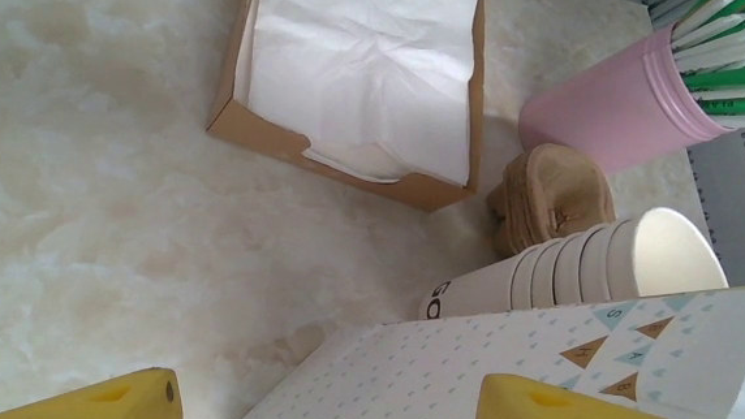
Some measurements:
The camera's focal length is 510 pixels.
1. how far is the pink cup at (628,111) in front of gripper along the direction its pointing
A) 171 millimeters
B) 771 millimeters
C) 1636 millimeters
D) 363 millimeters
D
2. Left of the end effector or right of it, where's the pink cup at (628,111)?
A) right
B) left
A
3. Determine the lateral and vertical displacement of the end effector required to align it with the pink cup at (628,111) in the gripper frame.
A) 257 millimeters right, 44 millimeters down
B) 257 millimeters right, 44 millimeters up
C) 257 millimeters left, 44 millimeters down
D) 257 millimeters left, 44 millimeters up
A
